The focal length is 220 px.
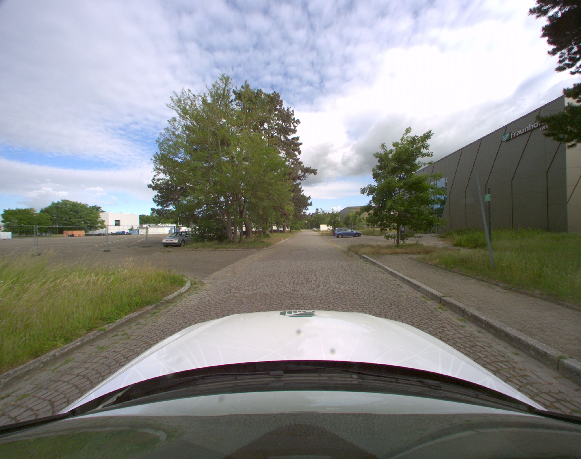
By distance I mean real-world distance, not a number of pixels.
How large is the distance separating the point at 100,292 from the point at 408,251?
12.0 m

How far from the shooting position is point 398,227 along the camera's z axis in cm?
1360

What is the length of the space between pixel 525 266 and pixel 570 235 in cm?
1428

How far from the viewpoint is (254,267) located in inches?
356

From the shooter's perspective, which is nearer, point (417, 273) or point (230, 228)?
point (417, 273)

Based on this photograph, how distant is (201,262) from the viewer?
1056 cm

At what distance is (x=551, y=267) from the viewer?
5.50 meters

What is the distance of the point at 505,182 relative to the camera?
19.5 meters

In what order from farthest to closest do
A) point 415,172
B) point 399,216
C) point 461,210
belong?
point 461,210
point 399,216
point 415,172

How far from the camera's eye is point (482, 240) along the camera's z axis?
13.9m

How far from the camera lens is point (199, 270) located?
877cm

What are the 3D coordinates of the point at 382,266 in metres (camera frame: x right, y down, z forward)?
(3.33, 1.44, 8.22)

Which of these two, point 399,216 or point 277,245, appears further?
point 277,245

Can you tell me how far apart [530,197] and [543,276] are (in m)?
18.8

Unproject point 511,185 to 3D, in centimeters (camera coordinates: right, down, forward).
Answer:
(1895, -364, 1898)

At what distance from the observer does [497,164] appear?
2035 cm

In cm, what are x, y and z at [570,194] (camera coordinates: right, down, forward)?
(1889, -227, 1489)

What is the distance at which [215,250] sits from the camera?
1670 cm

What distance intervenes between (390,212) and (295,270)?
9853 mm

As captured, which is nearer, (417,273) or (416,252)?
(417,273)

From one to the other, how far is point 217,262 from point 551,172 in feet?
78.2

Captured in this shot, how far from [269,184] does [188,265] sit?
8684 millimetres

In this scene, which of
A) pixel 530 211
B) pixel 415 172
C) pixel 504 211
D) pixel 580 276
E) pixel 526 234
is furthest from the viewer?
pixel 504 211
